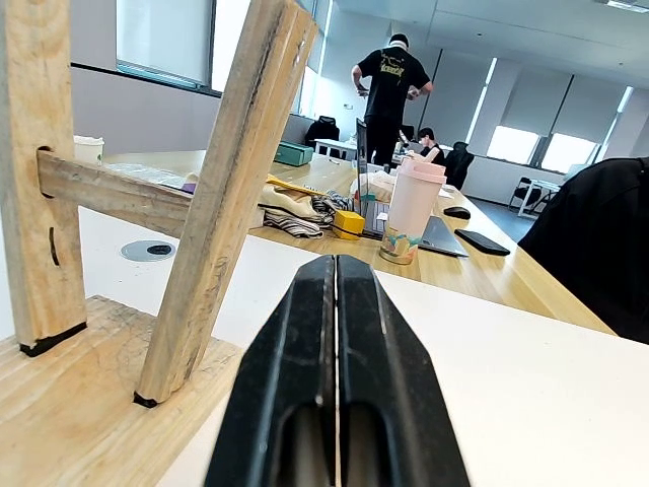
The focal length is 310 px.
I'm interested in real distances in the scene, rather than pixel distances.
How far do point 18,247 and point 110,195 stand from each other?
0.202ft

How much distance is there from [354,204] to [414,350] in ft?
2.11

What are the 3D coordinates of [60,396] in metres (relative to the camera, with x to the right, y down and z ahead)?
(-0.157, 0.082, 0.178)

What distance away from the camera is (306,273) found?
8.0 centimetres

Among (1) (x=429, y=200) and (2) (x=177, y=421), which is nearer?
(2) (x=177, y=421)

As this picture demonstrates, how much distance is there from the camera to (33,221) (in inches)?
6.97

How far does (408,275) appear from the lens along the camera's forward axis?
19.80 inches

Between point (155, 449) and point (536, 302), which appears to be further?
point (536, 302)

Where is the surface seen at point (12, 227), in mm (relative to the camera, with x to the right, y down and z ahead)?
(-178, -15, 171)

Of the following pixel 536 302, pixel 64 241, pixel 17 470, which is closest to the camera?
pixel 17 470

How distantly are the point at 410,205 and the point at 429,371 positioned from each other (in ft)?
1.54

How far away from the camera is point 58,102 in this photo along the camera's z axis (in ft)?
0.56

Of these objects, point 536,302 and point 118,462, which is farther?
point 536,302

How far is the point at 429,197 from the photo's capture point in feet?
1.67

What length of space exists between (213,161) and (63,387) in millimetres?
167

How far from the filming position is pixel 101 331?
0.756 ft

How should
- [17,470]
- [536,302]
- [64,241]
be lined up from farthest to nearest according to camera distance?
[536,302], [64,241], [17,470]

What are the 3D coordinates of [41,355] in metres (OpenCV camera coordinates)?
(-0.191, 0.066, 0.202)

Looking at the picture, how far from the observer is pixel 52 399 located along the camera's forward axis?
0.574ft

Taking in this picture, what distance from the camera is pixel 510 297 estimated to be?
0.49 m

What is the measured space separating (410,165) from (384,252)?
0.15m

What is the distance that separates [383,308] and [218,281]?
129mm

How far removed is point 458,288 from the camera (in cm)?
48.7
